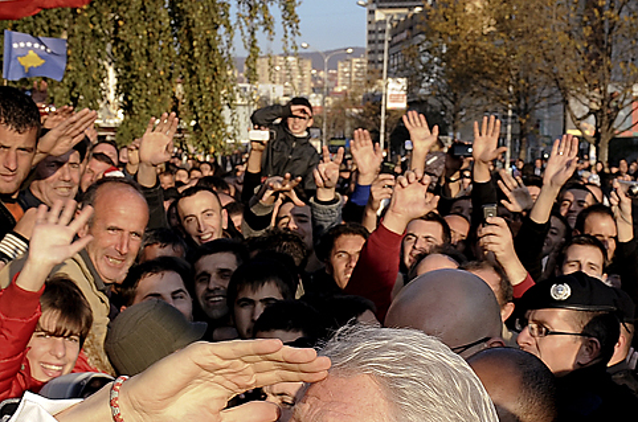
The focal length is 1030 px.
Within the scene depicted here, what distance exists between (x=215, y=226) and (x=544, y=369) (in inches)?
176

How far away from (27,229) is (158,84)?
845 centimetres

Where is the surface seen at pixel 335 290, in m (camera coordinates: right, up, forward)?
(0.11, -0.54, 6.95)

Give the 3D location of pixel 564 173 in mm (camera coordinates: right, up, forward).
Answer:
(1590, 240, 6657)

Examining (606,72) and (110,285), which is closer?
(110,285)

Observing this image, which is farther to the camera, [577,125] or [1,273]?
[577,125]

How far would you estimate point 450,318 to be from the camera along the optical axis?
3914mm

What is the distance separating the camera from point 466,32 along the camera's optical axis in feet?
148

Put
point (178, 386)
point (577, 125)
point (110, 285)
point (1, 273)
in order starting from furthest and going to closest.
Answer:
point (577, 125) → point (110, 285) → point (1, 273) → point (178, 386)

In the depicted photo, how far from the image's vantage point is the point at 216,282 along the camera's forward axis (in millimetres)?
5955

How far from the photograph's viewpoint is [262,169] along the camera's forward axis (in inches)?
416

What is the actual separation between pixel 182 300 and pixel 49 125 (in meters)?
2.09

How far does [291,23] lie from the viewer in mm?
14346

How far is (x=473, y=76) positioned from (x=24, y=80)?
3536cm

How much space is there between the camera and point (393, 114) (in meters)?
77.2

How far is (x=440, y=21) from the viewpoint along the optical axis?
46.7m

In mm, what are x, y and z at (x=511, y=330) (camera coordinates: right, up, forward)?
(1208, -746, 6397)

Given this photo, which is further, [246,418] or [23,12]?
[23,12]

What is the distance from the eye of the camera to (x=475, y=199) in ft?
26.6

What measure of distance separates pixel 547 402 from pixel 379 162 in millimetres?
5097

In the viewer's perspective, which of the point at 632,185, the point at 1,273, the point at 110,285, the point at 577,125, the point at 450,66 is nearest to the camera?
the point at 1,273

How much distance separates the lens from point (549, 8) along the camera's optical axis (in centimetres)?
3996

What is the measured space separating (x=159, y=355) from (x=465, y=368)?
83.9 inches
